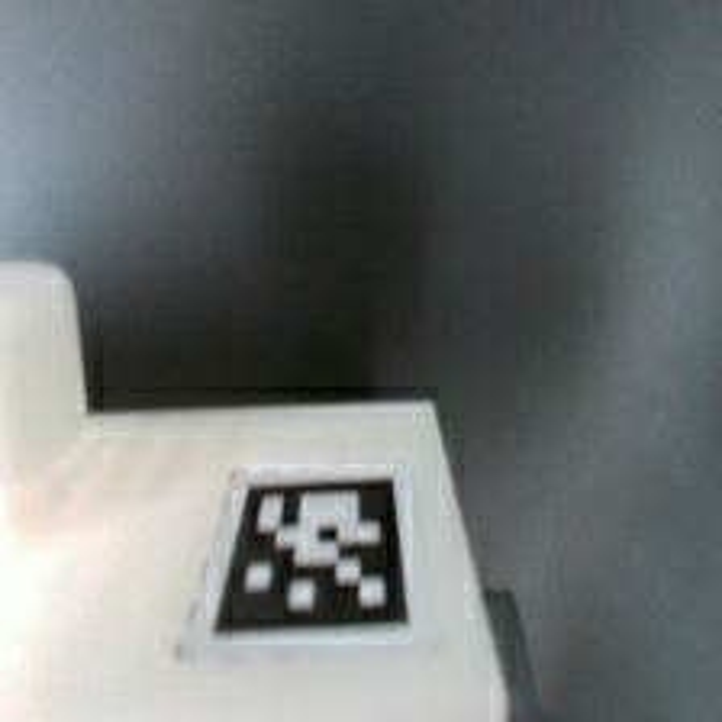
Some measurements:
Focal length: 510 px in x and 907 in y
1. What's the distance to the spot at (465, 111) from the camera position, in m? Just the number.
0.10
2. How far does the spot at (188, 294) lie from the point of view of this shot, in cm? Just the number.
10
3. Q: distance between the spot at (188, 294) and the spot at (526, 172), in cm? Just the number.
7
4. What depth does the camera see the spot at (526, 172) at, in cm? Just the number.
10
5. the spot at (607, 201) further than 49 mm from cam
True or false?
True
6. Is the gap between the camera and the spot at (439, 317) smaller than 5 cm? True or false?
False
